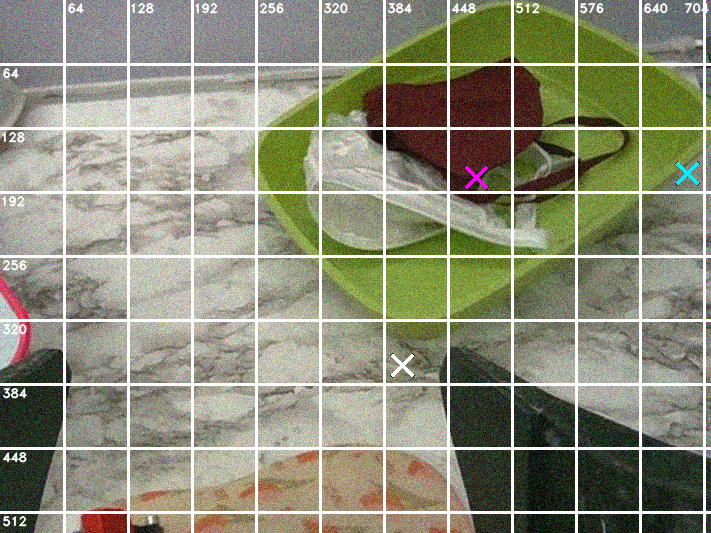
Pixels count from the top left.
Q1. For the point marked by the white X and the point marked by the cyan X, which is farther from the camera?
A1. The point marked by the cyan X

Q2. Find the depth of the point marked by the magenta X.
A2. 57.7 cm

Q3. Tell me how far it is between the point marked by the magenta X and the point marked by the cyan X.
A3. 20.2 cm

